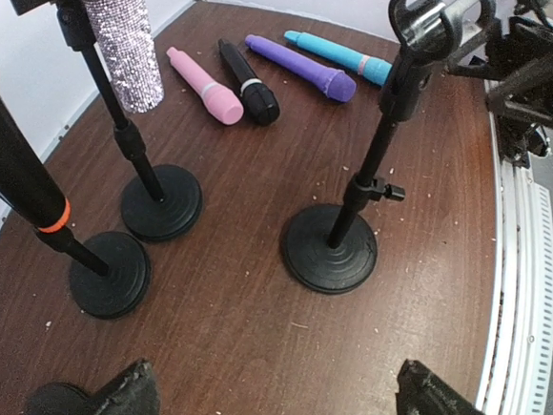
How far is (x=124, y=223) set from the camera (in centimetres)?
38.5

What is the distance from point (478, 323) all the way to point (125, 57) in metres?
0.460

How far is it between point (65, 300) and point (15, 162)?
271 mm

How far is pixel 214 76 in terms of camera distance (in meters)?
0.523

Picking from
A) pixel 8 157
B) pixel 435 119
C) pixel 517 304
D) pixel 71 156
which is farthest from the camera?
pixel 435 119

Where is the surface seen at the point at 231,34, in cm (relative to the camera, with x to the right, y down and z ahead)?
(-9.2, -35.5, 59.4)

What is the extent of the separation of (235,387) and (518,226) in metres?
0.462

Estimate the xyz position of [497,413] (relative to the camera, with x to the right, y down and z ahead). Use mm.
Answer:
(275, 252, 275)

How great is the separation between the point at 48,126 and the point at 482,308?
723 millimetres

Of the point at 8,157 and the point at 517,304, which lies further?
the point at 517,304

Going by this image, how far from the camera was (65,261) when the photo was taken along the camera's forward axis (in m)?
0.356

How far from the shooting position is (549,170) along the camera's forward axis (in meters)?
0.461

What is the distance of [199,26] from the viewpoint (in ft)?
2.010

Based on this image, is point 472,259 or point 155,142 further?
point 155,142

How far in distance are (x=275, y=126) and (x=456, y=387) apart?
431 millimetres

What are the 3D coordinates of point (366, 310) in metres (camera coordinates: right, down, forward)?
(0.103, 0.117, 0.343)

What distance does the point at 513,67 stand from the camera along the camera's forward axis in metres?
0.229

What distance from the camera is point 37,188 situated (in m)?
0.162

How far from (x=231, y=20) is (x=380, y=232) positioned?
552 mm

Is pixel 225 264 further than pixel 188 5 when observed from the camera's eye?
No

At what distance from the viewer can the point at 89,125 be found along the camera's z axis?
0.468 m

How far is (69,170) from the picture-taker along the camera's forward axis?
1.394 ft

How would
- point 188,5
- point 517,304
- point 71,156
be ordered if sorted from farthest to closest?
1. point 188,5
2. point 71,156
3. point 517,304
